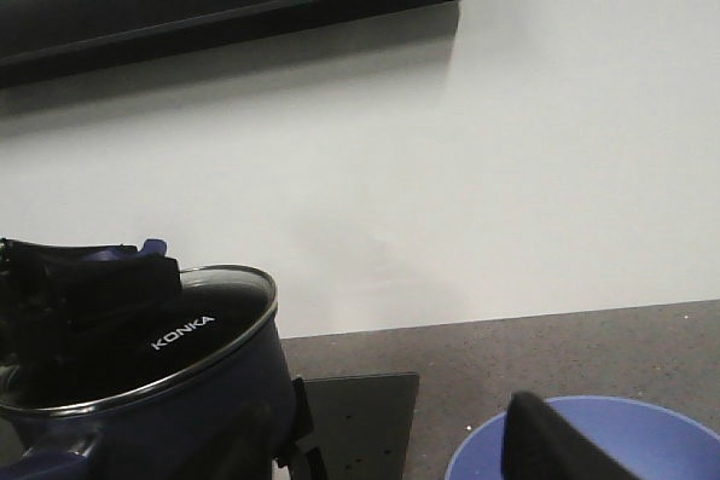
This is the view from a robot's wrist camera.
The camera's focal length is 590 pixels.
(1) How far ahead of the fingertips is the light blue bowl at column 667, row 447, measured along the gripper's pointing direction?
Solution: The light blue bowl at column 667, row 447: 17.8 centimeters.
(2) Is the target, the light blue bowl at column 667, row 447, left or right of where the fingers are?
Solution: Confirmed: right.
